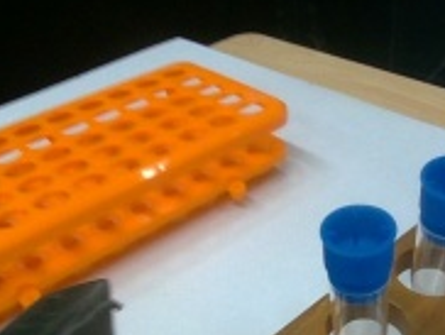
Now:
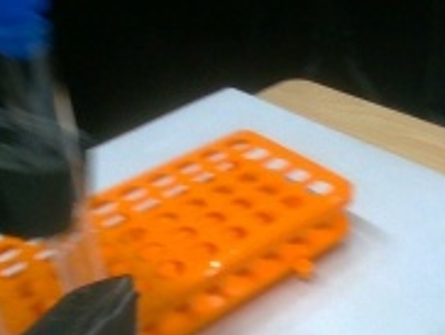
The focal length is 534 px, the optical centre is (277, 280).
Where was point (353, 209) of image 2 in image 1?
[290, 137]
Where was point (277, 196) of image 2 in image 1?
[207, 117]
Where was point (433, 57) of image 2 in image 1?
[398, 34]
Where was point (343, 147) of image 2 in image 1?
[288, 88]
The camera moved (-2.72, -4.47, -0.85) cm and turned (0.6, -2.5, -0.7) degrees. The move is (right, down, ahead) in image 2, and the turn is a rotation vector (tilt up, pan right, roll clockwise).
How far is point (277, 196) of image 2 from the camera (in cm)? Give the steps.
In image 1: (207, 117)
Lens distortion: small
With the camera's turn undone = (207, 117) rotated by (-0.6, 2.5, 0.7) degrees = (233, 123)
Shift in y = 123 - 196 = -73 px
Pixels from centre = 123 - 280 = -157 px
Depth = (focal length · move down - pixels from centre · move ahead) / shift = (534 · (-4.47) - (-157) · (-0.85)) / (-73) = (-2386.98 - 133.45) / (-73) = -2520.43 / (-73) = 34.5 cm
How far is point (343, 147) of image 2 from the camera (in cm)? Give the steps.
In image 1: (288, 88)
Lens distortion: small
With the camera's turn undone = (288, 88) rotated by (-0.6, 2.5, 0.7) degrees = (314, 94)
Shift in y = 94 - 147 = -53 px
Pixels from centre = 94 - 280 = -186 px
Depth = (focal length · move down - pixels from centre · move ahead) / shift = (534 · (-4.47) - (-186) · (-0.85)) / (-53) = (-2386.98 - 158.1) / (-53) = -2545.08 / (-53) = 48.0 cm
